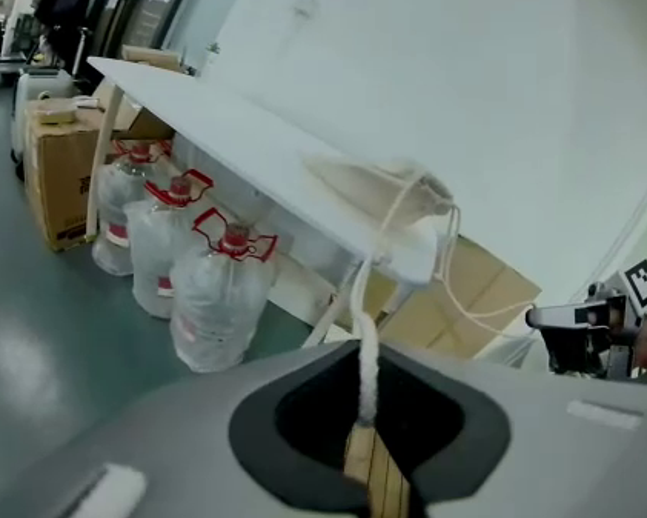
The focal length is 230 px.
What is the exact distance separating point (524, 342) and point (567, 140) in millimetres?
1114

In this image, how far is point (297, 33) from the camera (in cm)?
73.8

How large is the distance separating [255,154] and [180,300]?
446mm

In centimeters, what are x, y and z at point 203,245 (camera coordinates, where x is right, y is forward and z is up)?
(-30.4, 57.0, 2.9)

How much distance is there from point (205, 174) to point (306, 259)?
493 mm

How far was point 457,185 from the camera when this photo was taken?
82.4 centimetres

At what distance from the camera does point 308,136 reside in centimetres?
78.5

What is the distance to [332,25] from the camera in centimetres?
68.6

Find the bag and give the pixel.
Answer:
(391, 192)

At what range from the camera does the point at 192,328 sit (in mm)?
630

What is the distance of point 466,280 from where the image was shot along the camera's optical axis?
3.180 ft

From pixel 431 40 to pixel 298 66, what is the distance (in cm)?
56.8

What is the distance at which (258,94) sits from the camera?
35.58 inches

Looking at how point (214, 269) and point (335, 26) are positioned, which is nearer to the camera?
point (214, 269)

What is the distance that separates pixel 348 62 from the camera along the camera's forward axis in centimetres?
74.2

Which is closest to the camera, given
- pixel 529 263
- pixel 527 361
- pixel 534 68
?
pixel 534 68

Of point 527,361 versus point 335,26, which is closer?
point 335,26

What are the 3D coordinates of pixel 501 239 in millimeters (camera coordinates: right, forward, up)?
(797, 854, 71)
